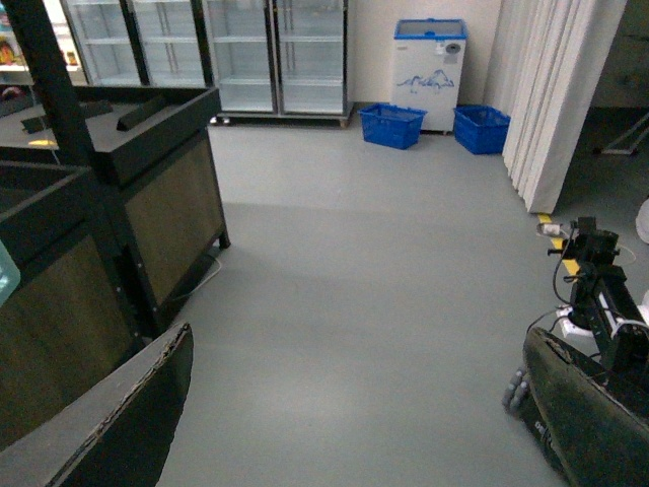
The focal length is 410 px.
Q: Compute the norm of the vector from the point at <589, 415> to the point at <176, 354>. In mm, please.
A: 85
Q: How far apart, point to point, are the point at <152, 443> and the point at <590, 288>, in mm?
A: 998
Q: What's the distance to the point at <589, 415> from the camera position, in mm?
A: 78
